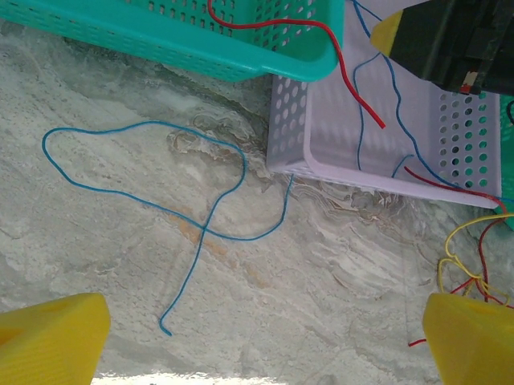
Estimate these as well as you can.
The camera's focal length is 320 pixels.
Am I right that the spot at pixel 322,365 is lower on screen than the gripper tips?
Yes.

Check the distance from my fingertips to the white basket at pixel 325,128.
27.5 centimeters.

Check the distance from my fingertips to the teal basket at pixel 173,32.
15.2 centimeters.

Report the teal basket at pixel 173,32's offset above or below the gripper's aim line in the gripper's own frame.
Up 7.7 centimeters.

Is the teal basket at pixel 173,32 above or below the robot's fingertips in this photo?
Above.

